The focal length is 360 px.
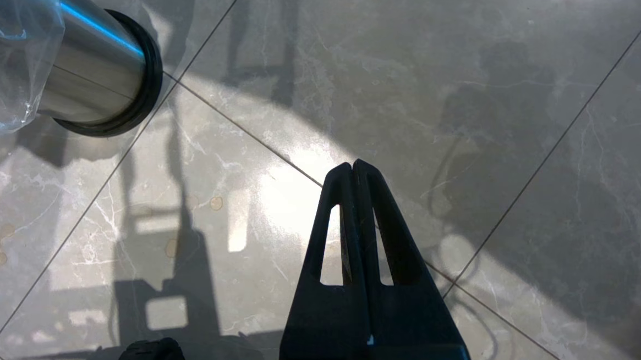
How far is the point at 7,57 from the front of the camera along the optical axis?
15.10 inches

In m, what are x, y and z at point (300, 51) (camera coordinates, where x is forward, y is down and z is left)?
(0.614, -0.221, 0.033)

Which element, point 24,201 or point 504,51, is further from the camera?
point 24,201

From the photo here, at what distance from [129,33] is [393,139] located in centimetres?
47.6

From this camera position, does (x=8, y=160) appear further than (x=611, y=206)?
Yes

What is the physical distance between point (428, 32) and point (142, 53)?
1.602 ft

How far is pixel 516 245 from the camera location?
22.55 inches

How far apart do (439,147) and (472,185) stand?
83 mm

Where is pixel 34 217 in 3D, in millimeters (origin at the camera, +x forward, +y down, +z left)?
(636, 69, 516)

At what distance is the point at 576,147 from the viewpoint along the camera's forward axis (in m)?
0.57

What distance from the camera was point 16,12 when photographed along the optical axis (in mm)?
374

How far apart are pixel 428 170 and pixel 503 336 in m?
0.30

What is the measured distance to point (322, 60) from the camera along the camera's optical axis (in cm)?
61.1

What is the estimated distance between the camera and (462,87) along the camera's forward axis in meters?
0.59

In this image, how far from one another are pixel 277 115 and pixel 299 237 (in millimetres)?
215

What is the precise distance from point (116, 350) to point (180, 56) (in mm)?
534

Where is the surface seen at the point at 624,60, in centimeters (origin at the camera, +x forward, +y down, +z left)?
(57.4, -19.8, -50.3)

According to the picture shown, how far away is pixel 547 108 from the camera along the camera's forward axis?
0.58 meters

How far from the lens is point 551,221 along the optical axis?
571mm

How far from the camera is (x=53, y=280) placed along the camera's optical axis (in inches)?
24.80
